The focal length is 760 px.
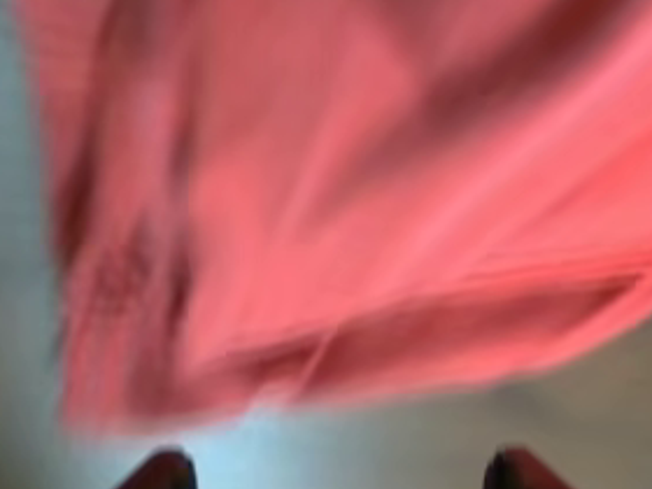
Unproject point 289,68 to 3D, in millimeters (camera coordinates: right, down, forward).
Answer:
(-8, -39, 165)

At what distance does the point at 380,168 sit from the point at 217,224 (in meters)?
0.042

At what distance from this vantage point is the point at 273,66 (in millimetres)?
163

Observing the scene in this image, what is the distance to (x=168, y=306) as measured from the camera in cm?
19.3

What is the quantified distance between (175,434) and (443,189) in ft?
0.338

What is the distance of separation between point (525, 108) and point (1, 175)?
0.395 feet

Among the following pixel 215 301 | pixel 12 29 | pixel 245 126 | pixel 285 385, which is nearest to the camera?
pixel 12 29

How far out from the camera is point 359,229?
19.2 cm

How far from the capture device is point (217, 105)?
0.545ft

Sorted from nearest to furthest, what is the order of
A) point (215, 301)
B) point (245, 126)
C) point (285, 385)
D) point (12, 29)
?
1. point (12, 29)
2. point (245, 126)
3. point (215, 301)
4. point (285, 385)

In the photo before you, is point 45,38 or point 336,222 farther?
point 336,222

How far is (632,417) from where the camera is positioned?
0.262 meters

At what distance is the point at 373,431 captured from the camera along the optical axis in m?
0.236

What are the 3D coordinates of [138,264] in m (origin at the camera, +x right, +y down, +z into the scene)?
(-0.045, 0.005, 0.184)

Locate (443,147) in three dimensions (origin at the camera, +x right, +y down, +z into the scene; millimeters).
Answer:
(29, -24, 184)

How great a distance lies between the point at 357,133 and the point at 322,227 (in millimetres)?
26

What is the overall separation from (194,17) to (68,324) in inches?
3.30

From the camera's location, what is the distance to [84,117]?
0.528ft

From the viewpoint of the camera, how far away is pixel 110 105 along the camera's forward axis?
16.1 cm

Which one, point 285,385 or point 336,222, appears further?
point 285,385

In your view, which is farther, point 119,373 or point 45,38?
point 119,373

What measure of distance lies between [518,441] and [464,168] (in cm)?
11.2

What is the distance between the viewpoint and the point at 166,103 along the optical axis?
163 mm
